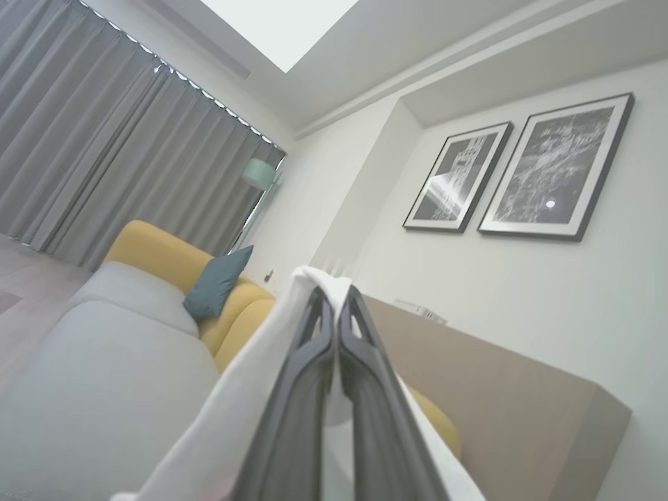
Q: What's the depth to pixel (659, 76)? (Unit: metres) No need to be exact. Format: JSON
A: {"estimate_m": 1.20}
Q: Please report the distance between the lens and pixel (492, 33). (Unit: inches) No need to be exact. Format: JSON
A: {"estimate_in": 65}
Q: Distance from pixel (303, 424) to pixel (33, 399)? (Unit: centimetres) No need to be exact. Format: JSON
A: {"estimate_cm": 81}
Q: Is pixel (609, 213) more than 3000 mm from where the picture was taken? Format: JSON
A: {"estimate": false}
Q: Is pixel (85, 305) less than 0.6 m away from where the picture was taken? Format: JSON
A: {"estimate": false}
